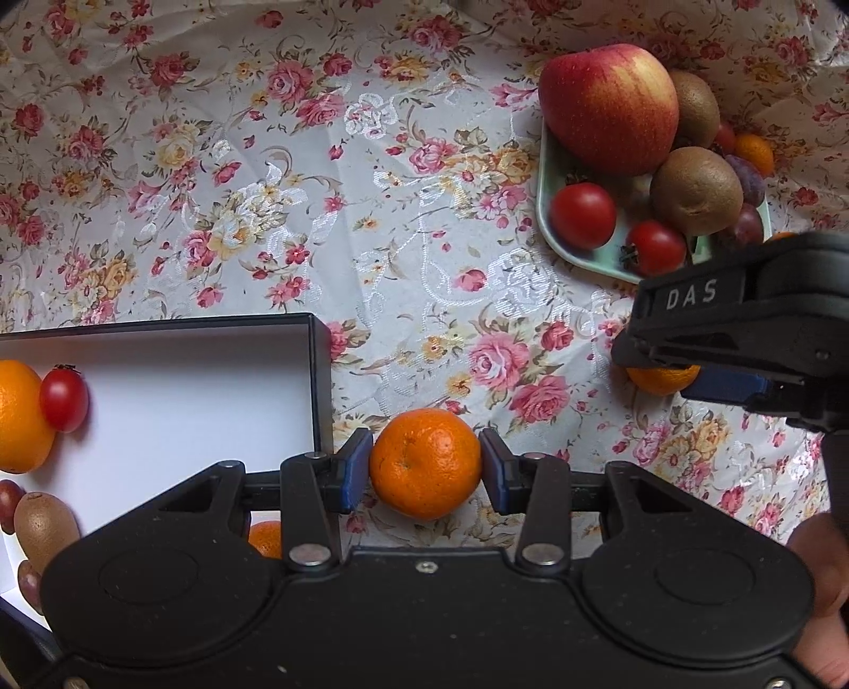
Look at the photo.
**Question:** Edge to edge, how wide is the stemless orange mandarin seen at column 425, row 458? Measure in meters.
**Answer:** Approximately 0.038 m.

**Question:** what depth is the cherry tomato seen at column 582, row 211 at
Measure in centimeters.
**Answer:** Approximately 17.1 cm.

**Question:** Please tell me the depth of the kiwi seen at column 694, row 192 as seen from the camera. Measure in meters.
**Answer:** Approximately 0.148 m.

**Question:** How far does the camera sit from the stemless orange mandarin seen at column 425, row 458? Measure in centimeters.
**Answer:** Approximately 12.8 cm.

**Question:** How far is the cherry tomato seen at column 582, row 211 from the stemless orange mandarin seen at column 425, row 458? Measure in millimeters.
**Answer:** Approximately 133 mm.

